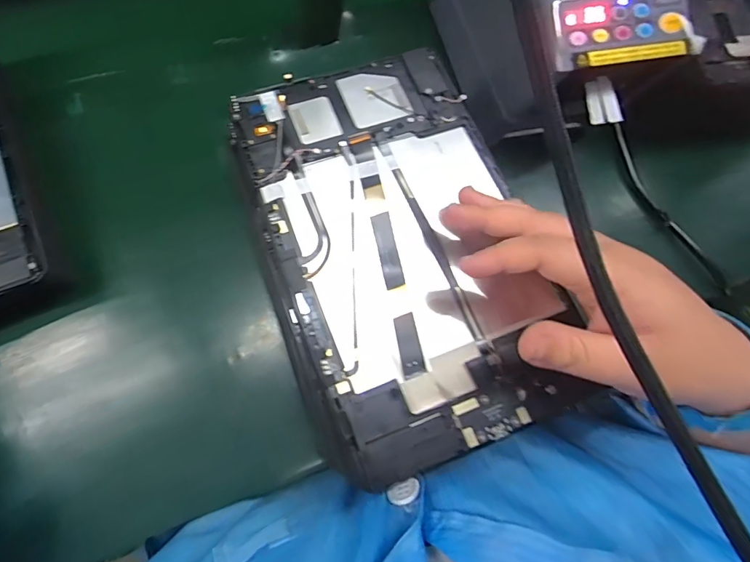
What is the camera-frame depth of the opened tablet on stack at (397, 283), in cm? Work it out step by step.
Edge pixels: (287, 73), (450, 460)
Real span across the line of sight ≈ 24.7 cm
Span in pixels = sqrt((450 - 287)^2 + (460 - 73)^2) = 420 px
Focal length ≈ 440 px
Depth = focal length * real span / span in pixels = 440 * 24.7 / 420 = 25.9 cm
